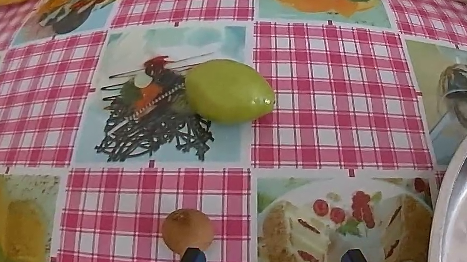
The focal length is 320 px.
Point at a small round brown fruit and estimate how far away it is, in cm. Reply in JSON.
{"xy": [188, 230], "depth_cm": 15.3}
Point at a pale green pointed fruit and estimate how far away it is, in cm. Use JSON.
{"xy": [228, 91], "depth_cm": 17.4}
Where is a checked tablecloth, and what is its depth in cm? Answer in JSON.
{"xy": [316, 77], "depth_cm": 21.8}
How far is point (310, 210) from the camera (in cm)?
18.4
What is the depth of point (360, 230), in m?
0.18
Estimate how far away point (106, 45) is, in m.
0.22
